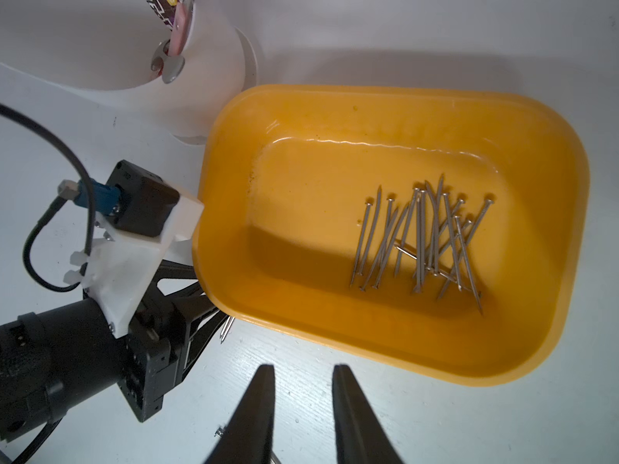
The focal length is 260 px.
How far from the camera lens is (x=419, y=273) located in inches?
8.51

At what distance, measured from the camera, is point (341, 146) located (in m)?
0.238

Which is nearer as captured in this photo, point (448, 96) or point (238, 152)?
point (448, 96)

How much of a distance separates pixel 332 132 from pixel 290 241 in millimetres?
100

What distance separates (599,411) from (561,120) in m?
0.202

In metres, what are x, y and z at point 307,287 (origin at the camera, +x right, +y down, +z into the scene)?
(-0.002, 0.048, 0.246)

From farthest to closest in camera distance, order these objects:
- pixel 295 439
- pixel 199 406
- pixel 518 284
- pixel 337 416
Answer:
pixel 199 406 → pixel 295 439 → pixel 518 284 → pixel 337 416

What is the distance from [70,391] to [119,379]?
2.5 cm

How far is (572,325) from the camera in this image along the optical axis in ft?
0.666

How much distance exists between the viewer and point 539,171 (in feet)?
0.577

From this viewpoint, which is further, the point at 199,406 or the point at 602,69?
the point at 199,406

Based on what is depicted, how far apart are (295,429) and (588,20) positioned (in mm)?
397

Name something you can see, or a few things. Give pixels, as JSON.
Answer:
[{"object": "white cutlery cup", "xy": [110, 48]}]

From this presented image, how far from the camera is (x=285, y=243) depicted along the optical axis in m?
0.251

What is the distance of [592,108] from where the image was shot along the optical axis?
200 mm

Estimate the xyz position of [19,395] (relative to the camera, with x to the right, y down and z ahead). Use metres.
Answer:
(-0.131, 0.069, 0.114)

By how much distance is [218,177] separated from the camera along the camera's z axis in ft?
0.694

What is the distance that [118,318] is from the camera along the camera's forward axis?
146 millimetres
